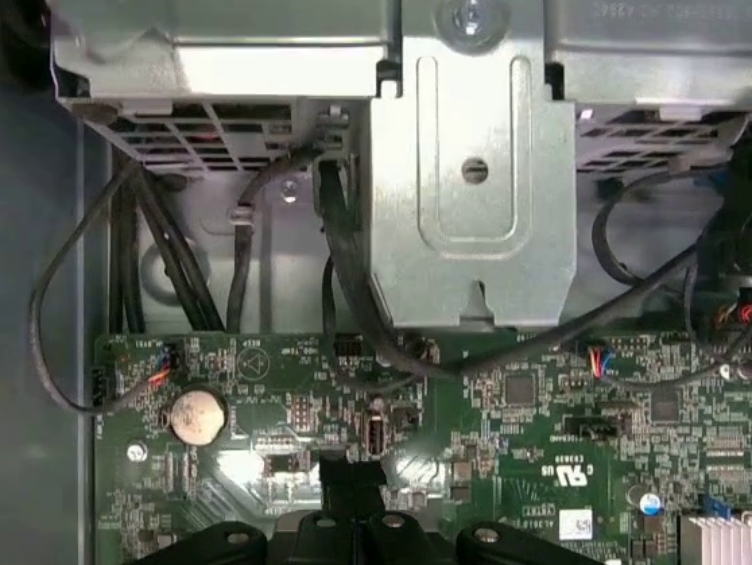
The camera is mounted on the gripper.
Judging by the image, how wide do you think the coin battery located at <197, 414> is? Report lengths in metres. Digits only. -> 0.022
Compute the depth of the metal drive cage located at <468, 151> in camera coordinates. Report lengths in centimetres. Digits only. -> 12.5
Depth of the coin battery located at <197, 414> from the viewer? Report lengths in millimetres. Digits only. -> 198
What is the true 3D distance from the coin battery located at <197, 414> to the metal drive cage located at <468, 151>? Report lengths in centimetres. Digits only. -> 13.5
